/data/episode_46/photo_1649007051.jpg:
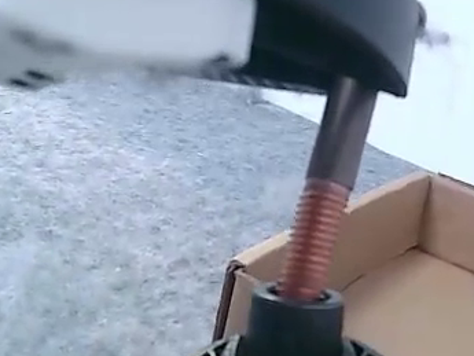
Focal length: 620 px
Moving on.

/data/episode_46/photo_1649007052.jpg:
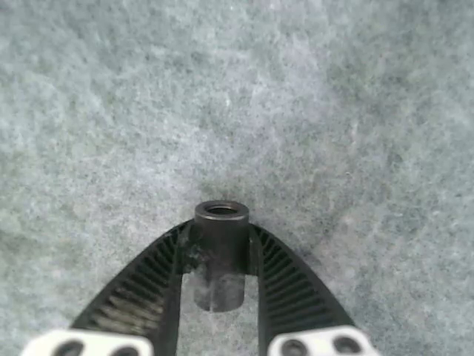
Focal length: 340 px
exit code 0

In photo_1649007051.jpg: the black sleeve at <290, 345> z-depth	4 inches
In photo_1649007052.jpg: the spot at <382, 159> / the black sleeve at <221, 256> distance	3 inches
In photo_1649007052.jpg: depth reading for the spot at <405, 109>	5 inches
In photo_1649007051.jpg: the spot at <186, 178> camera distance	14 inches
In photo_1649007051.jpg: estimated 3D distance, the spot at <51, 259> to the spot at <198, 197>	4 inches
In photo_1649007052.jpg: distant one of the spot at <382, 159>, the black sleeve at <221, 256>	the spot at <382, 159>
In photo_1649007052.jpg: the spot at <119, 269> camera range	5 inches
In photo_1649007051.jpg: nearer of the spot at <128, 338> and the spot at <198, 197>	the spot at <128, 338>
